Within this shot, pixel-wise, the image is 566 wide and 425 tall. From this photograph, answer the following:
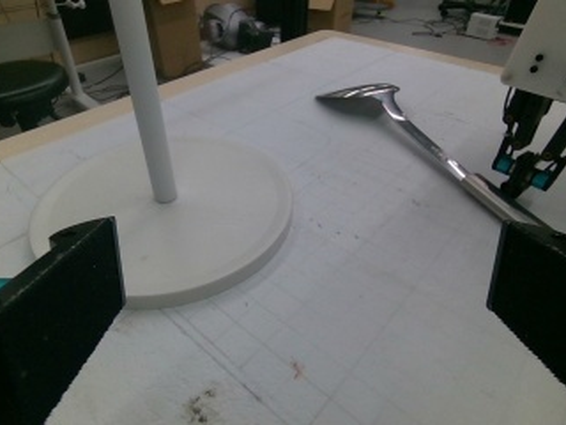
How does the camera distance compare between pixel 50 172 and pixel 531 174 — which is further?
pixel 50 172

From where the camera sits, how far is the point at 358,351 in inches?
8.92

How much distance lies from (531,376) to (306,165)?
9.54 inches

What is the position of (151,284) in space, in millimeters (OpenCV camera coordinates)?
(-86, 46, 246)

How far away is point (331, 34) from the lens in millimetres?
774

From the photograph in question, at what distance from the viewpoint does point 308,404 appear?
0.661ft

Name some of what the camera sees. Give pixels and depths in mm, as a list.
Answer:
- ladle (386, 101): 464 mm
- white stand (158, 220): 295 mm

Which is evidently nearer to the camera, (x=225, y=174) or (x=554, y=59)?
(x=554, y=59)

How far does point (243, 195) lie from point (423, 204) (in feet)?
0.51

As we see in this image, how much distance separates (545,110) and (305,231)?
21.3 cm

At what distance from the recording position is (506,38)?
2.96 metres

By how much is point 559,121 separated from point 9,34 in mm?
1965

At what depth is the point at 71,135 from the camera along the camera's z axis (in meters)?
0.42

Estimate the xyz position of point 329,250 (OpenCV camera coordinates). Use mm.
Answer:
(35, 28, 290)

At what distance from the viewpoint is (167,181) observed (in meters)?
0.30

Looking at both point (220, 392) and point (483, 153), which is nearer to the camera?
point (220, 392)

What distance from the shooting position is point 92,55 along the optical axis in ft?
7.84

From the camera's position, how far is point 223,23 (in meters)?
2.38
